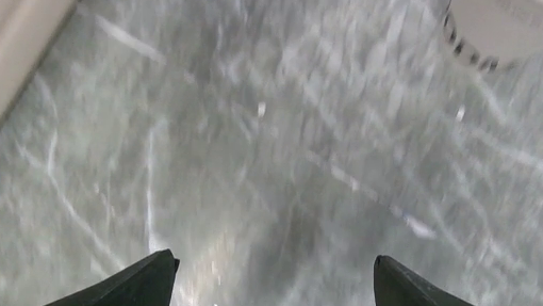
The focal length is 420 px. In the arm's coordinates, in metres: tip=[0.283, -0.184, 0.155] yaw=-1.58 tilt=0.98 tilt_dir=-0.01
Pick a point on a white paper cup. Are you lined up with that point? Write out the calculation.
White paper cup: at (516, 2)
Going straight down, the gripper lands at: (281, 259)
Gap right in the image ≈ 0.117 m
Gap up in the image ≈ 0.129 m
Image right, in the arm's axes = (cos(yaw), sin(yaw)) = (cos(-1.58), sin(-1.58)) = (-0.009, -1.000)
Image up, in the arm's axes = (-sin(yaw), cos(yaw)) = (1.000, -0.009)
Move = gap right · image right + gap up · image up = 0.117 · (-0.009, -1.000) + 0.129 · (1.000, -0.009) = (0.128, -0.118) m
Goal = tip + move = (0.283, -0.184) + (0.128, -0.118) = (0.411, -0.302) m
Distance to move = √(0.128² + (-0.118)²) = 0.174 m
Lined up (within 0.02 m)? 0.174 ≥ 0.02, so no
